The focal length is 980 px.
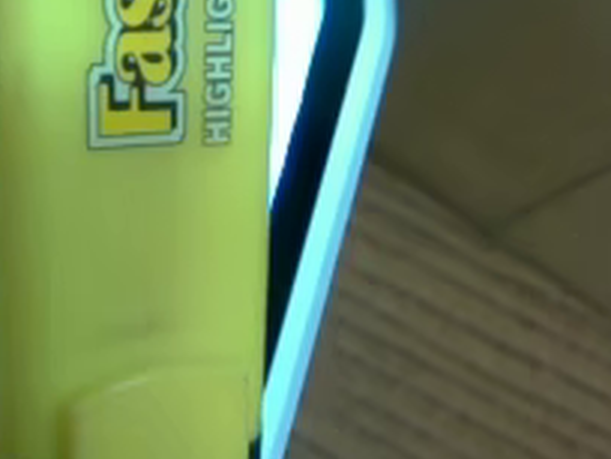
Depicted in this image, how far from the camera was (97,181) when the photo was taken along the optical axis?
2.79 inches

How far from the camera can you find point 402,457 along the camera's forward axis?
9.02 inches

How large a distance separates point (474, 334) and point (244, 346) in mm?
179

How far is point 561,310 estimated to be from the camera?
10.67 inches

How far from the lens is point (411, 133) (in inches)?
9.91

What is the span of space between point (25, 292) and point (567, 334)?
0.218 m

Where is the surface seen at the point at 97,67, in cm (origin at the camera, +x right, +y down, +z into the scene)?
(-1.5, -1.2, 6.9)

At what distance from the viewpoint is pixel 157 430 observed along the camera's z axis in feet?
0.252

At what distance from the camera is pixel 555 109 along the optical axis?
232 mm

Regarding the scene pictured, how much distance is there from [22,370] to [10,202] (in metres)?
0.013

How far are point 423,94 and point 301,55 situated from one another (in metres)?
0.098

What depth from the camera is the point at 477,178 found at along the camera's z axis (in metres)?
0.257

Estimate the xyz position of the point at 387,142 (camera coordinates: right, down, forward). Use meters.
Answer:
(0.020, -0.022, 0.256)

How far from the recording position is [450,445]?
237mm

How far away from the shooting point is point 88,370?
0.073 metres

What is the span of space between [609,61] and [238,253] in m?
0.160

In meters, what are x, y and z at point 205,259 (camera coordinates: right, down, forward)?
(-0.008, 0.002, 0.076)
